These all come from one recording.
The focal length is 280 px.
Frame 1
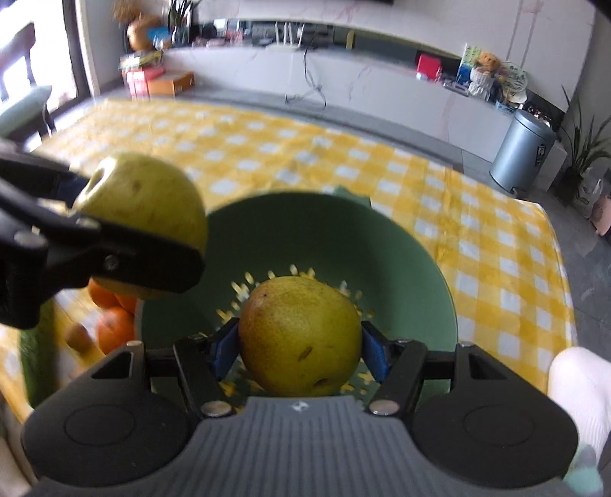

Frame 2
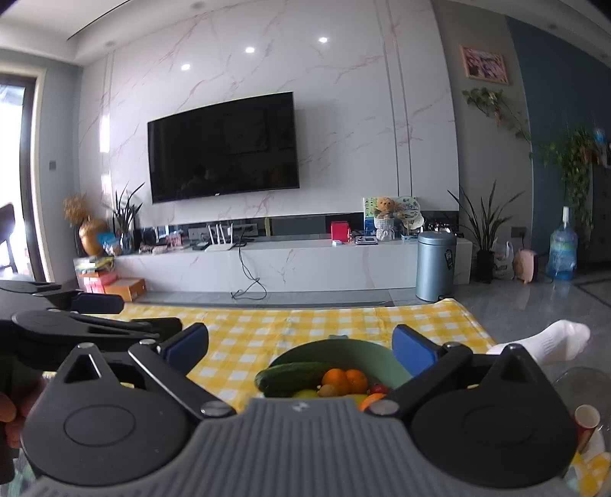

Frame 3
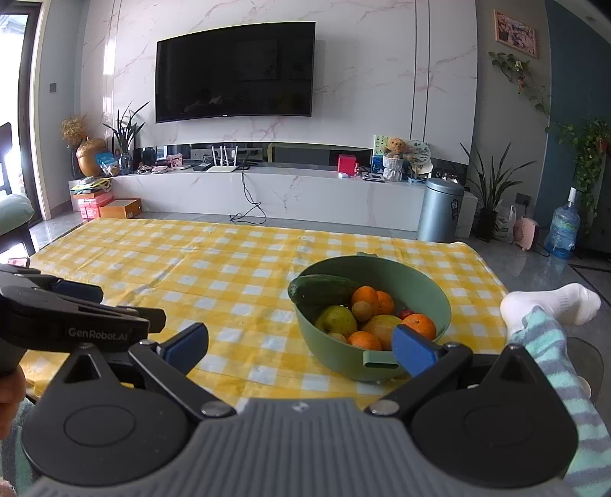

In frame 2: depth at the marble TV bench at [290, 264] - 1.91 m.
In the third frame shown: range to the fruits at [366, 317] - 0.33 m.
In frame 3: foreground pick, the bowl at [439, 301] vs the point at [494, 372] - The point at [494, 372].
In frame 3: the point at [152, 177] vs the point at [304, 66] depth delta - 0.34 m.
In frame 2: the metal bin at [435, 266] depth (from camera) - 1.54 m.
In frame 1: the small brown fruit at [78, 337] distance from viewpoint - 0.19 m.
